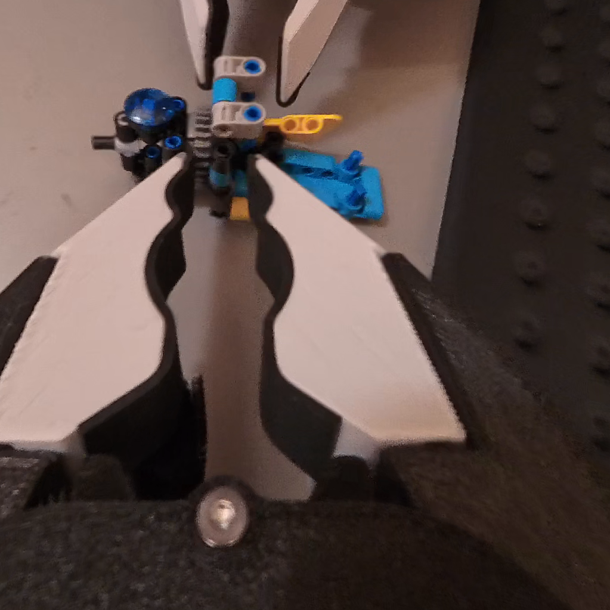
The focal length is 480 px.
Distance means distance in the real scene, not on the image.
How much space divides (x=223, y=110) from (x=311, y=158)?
0.054 metres

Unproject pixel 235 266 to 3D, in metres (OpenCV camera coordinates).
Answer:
(-0.027, -0.015, 0.174)

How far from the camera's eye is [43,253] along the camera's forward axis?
0.156 m

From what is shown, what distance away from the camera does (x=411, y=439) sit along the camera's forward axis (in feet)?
0.235

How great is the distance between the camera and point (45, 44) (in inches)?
6.58

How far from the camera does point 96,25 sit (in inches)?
6.85

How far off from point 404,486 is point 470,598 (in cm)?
1.4

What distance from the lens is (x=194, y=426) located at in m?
0.162

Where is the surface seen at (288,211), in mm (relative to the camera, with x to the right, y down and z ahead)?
(-4, -22, 106)

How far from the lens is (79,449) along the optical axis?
0.210ft

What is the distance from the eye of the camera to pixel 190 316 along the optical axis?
0.548ft

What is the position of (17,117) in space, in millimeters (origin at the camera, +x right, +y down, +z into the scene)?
(-111, -72, 160)

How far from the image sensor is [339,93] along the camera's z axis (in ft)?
0.651

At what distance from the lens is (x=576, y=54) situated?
8.03 inches

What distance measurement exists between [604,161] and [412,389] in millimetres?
165
